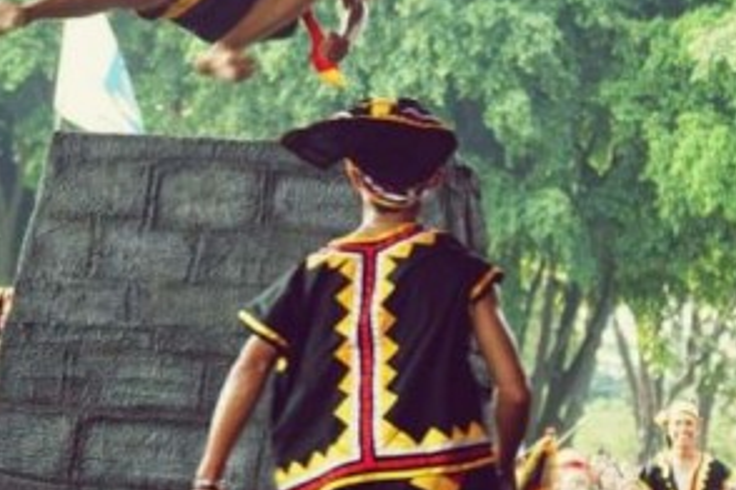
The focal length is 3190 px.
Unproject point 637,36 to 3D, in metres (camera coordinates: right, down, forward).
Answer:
(3.26, -2.54, 38.86)

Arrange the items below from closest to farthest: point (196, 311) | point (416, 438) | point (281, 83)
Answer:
point (416, 438)
point (196, 311)
point (281, 83)

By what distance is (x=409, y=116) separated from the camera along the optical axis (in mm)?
8317

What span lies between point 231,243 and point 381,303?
266 cm

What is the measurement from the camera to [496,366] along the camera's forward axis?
26.6 ft

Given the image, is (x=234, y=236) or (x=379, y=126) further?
(x=234, y=236)

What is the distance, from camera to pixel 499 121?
3769 cm

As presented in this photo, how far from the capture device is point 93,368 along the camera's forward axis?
10643mm

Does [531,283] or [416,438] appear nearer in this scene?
[416,438]

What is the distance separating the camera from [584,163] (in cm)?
4038

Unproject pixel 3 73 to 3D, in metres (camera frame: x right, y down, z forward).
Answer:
(-4.62, -2.18, 40.33)

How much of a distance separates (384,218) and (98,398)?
99.6 inches

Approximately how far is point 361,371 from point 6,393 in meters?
2.84

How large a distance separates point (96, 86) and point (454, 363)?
767 centimetres

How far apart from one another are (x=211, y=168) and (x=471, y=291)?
287 cm

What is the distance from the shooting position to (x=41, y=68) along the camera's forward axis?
40663 millimetres

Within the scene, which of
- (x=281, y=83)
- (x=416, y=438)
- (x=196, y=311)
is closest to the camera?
(x=416, y=438)

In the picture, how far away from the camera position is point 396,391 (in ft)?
26.3

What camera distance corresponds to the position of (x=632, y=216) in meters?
40.0

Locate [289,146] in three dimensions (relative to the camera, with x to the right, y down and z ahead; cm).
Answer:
(-21, -26, 851)

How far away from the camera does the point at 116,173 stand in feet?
35.9

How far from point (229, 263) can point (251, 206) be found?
0.71ft

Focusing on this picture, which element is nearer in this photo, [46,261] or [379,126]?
[379,126]
